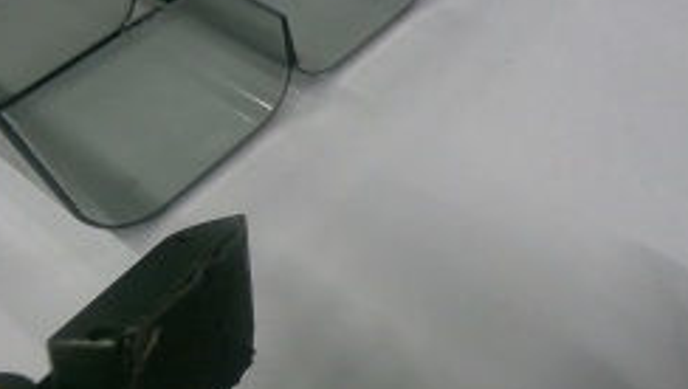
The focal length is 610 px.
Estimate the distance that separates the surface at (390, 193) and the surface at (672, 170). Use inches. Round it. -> About 3 in.
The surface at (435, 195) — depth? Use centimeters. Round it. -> Maybe 14 cm.
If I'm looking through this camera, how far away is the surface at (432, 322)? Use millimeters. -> Around 122 mm.
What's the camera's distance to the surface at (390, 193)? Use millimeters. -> That's 143 mm.
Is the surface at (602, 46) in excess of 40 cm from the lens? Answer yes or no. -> no
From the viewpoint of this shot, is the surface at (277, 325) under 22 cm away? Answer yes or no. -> yes
